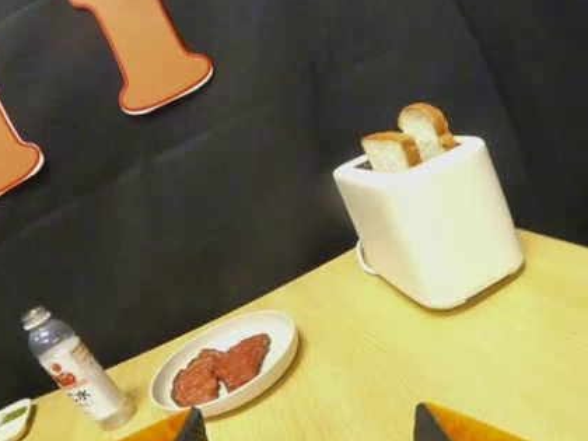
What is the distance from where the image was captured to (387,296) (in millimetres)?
534

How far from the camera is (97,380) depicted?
0.474m

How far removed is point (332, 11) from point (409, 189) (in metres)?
0.494

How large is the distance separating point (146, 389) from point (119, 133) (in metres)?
0.442

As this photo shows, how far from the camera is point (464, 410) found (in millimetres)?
290

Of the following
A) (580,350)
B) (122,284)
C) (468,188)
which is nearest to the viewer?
(580,350)

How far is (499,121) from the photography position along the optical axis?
0.784m

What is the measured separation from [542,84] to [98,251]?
81.3 centimetres

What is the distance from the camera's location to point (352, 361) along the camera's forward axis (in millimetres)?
431

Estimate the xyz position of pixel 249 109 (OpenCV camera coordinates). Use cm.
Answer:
(-7.1, -20.1, 69.7)

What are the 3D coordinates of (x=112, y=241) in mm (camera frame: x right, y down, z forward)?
(-298, 40, 695)

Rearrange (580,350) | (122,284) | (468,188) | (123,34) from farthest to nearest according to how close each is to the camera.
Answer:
1. (122,284)
2. (123,34)
3. (468,188)
4. (580,350)

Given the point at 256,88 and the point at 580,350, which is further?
the point at 256,88

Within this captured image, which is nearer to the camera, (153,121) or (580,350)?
(580,350)

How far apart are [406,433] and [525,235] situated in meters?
0.325

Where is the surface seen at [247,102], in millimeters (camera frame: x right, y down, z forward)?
(-76, -214, 694)

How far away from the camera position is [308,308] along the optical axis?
60.3 centimetres

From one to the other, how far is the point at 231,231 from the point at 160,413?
356 mm

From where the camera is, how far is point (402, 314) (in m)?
0.477

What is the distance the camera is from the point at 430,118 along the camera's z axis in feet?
1.251

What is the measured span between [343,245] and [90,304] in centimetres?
46.0

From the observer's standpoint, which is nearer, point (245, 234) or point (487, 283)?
point (487, 283)

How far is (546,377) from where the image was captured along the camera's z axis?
0.274 m
